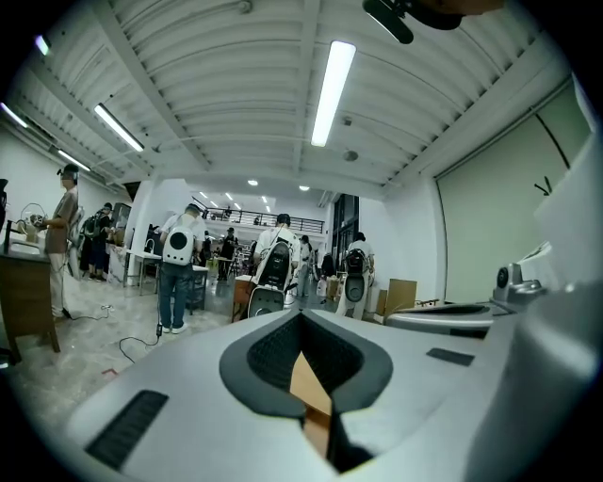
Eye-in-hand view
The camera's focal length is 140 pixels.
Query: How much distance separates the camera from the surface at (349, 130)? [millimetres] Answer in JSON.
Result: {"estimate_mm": 1532}
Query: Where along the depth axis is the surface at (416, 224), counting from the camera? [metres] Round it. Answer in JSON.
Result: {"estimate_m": 1.78}
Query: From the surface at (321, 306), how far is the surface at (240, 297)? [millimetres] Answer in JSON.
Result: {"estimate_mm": 1682}
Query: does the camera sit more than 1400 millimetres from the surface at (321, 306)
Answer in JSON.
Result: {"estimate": true}
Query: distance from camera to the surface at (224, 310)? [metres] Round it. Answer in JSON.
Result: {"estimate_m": 2.16}
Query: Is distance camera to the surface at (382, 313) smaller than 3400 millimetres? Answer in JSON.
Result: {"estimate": true}
